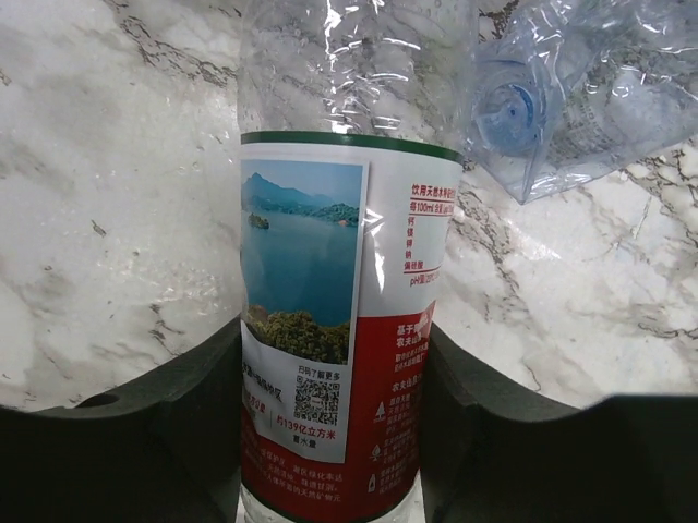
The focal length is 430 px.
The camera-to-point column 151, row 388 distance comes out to 0.08 metres.
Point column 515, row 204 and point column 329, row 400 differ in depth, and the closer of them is point column 329, row 400.
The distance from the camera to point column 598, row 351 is 0.18 metres.
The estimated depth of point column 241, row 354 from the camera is 0.12 metres.
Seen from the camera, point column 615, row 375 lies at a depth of 0.19 metres.
